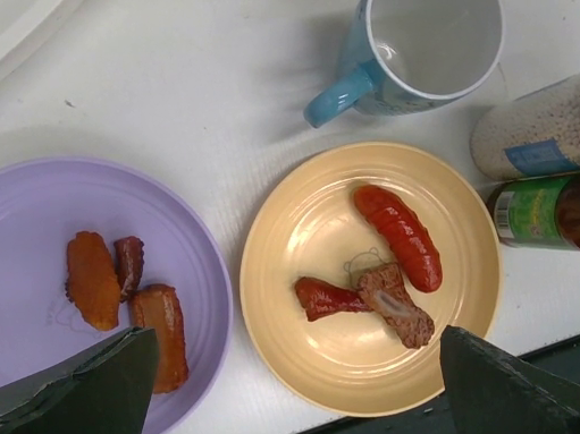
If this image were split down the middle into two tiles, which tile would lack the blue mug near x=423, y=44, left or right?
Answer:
Left
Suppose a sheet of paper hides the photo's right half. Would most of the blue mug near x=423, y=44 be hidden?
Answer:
Yes
